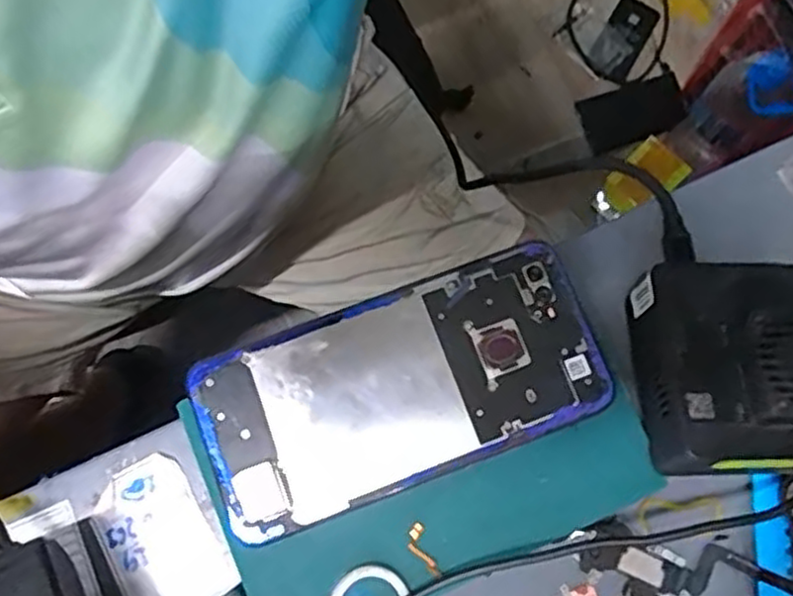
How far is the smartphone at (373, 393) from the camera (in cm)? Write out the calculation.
Opposite edges: (212, 459), (583, 317)
True span parallel to the image plane ≈ 15.5 cm
Span in the image = √((583 - 212)² + (459 - 317)²) = 397 px
Focal length ≈ 730 px
Depth = focal length × true span / span in the image = 730 × 15.5 / 397 = 28.5 cm
